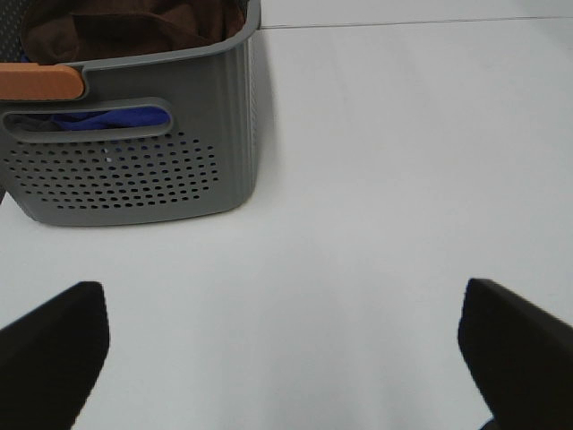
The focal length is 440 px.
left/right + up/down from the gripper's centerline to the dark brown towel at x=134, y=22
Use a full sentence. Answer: You point straight at the dark brown towel at x=134, y=22 after moving 0.142m to the left and 0.076m up.
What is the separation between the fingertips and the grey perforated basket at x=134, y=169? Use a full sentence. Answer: From the end effector fingertips to the grey perforated basket at x=134, y=169 it is 0.288m.
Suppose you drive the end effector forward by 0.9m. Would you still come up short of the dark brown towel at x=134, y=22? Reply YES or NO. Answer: NO.
